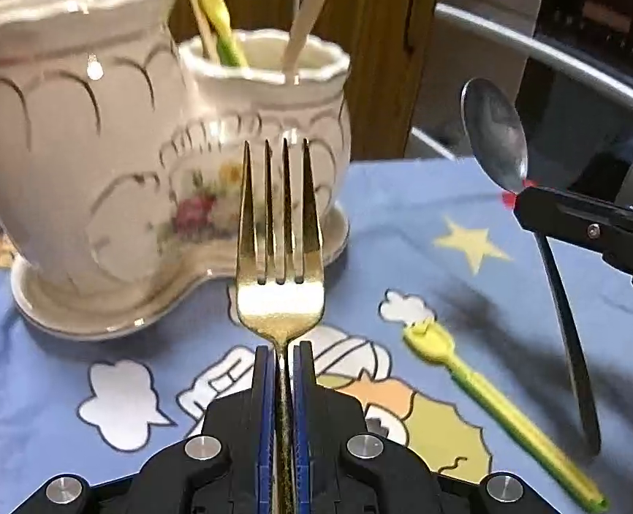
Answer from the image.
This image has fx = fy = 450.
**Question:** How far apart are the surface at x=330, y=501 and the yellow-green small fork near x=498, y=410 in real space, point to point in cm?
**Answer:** 15.1

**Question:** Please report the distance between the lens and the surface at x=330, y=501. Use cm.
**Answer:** 6.8

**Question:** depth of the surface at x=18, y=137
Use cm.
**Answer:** 11.9

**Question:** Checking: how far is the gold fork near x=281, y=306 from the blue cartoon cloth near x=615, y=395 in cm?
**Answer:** 20.5

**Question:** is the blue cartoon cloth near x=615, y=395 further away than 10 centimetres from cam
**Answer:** yes

